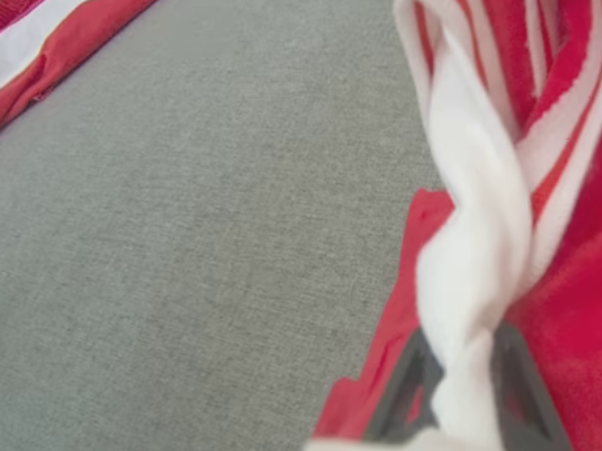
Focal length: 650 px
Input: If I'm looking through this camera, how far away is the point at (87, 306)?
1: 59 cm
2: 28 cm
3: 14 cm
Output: 2
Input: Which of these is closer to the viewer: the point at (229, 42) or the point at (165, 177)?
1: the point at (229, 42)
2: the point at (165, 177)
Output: 2
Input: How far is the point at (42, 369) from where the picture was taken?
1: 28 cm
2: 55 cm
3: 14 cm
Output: 1
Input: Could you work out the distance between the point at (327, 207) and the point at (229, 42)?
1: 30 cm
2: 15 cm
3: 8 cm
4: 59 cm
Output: 2
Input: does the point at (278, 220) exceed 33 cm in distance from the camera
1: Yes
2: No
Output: 2
